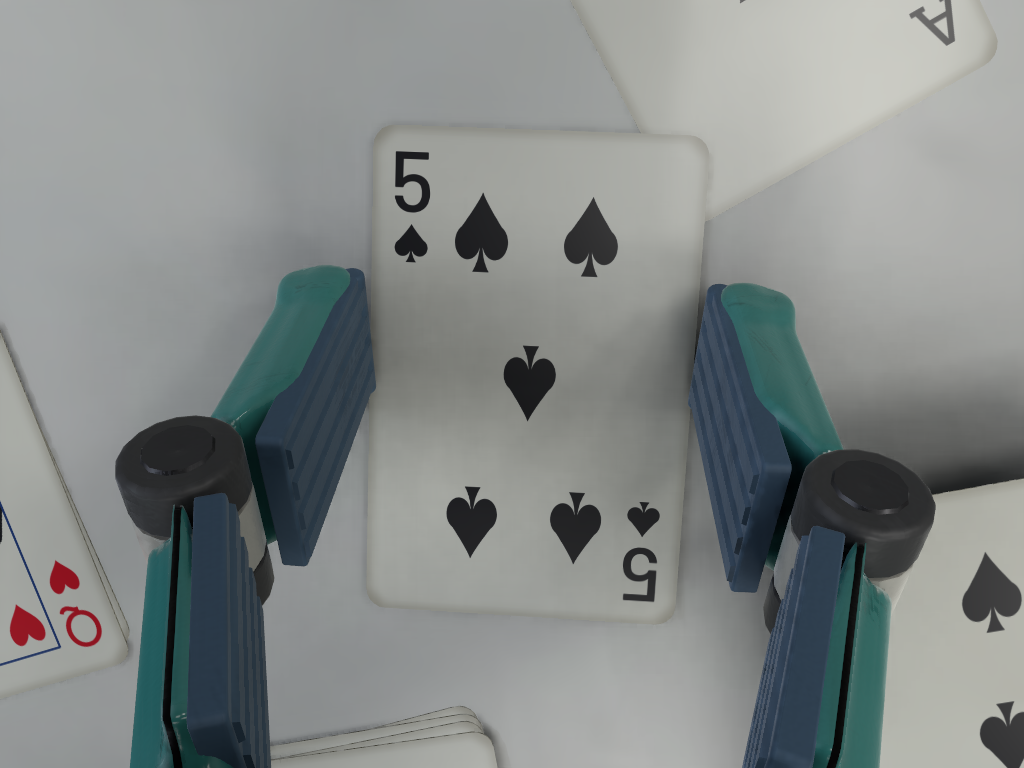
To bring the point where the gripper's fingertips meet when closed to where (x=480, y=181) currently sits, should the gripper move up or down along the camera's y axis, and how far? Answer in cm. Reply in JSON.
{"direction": "up", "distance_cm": 3.4}

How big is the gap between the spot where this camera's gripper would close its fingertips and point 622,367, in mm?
23

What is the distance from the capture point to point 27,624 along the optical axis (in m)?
0.17

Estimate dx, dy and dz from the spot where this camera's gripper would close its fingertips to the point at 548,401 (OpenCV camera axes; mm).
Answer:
(4, 4, 17)

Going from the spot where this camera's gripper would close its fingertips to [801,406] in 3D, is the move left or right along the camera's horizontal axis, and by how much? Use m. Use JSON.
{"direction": "right", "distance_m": 0.035}

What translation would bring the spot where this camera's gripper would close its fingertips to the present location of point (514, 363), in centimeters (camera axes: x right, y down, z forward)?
(-0.2, -0.3, 1.6)

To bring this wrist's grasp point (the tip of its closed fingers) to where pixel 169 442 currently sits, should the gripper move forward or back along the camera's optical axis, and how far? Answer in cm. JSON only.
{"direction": "back", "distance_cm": 3.4}

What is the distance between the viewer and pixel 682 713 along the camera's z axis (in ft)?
0.53

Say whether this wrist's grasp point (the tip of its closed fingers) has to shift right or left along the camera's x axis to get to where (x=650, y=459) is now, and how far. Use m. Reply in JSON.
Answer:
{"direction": "right", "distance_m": 0.022}

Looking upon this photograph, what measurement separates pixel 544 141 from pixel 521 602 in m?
0.08

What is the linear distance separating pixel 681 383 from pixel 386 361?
2.09 inches

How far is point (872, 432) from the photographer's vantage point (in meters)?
0.15

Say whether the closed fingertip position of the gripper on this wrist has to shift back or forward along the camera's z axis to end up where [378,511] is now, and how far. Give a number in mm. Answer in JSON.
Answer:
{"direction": "forward", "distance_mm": 22}

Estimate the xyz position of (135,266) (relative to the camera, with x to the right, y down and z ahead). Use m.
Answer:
(-0.068, -0.021, 0.154)

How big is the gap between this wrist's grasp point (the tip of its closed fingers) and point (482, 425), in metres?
0.02

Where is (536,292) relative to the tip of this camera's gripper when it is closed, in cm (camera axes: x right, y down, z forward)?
(0.2, -1.5, 1.4)

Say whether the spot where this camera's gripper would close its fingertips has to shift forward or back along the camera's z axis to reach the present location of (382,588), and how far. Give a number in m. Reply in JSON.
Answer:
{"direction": "forward", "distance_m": 0.024}

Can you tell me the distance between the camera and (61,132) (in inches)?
5.95

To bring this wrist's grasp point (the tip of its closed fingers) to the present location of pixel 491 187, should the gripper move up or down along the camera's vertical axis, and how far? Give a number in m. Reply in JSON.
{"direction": "up", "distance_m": 0.033}

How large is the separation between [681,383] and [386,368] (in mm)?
53
